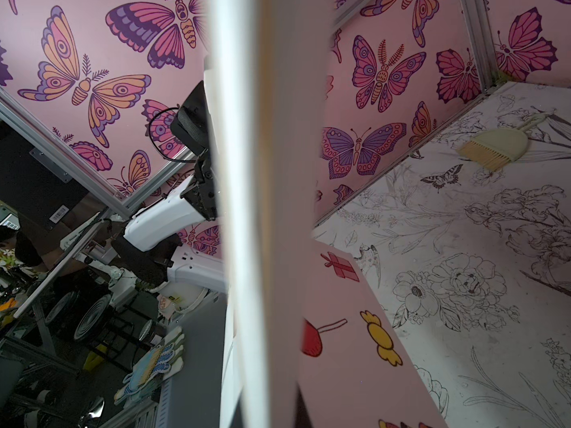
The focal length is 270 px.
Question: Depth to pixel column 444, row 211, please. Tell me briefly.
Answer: Around 61.0 cm.

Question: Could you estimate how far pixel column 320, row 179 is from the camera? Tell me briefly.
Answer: Estimated at 84.7 cm.

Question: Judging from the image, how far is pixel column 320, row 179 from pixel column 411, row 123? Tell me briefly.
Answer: About 30.9 cm, straight-line.

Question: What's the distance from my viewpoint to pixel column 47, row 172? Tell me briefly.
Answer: Looks like 72.2 cm.

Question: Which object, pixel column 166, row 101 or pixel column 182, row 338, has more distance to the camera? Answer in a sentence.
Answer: My answer is pixel column 182, row 338.

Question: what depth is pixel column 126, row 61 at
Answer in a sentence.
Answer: It's about 59.4 cm away.

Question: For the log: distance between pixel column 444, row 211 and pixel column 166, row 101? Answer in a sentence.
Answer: The distance is about 68.7 cm.

